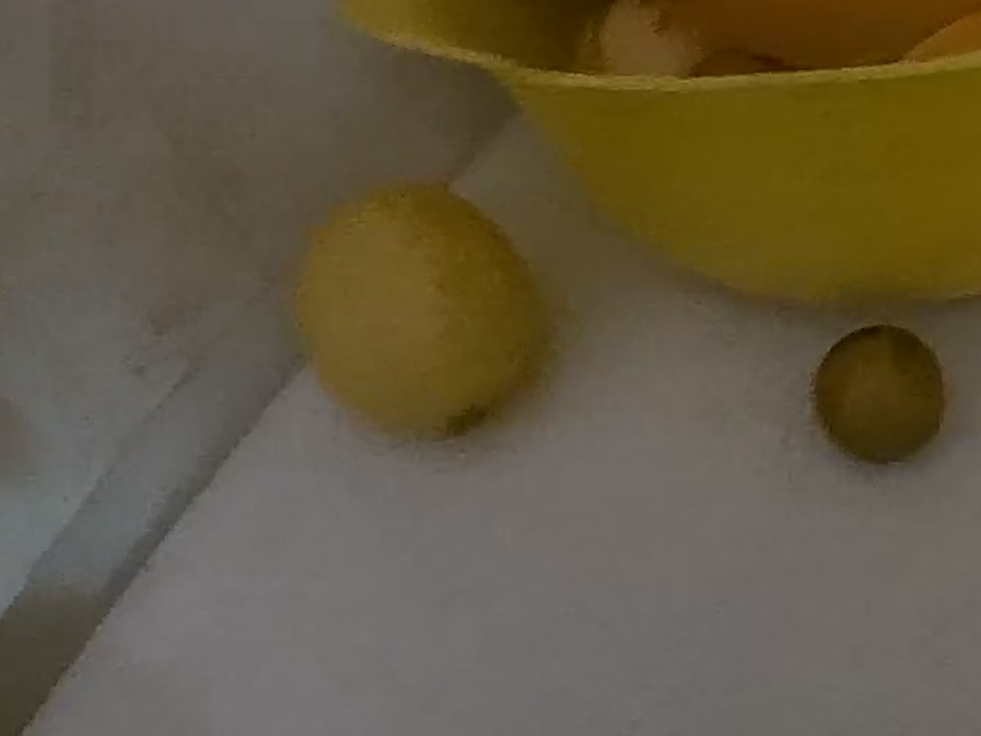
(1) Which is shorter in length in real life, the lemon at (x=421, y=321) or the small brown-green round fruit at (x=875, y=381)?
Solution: the small brown-green round fruit
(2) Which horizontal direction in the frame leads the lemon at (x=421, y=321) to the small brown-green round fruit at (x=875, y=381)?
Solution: right
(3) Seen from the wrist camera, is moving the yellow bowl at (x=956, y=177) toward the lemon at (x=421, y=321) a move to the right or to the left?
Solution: left
